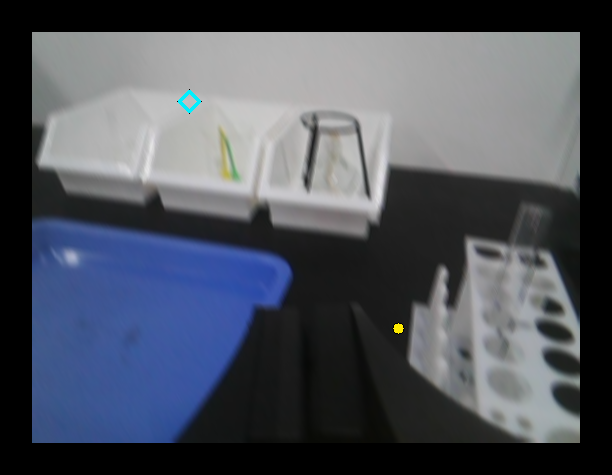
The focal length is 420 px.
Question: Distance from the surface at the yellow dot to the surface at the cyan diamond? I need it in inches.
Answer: 21.3

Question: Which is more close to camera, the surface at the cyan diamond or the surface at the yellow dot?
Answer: surface at the yellow dot

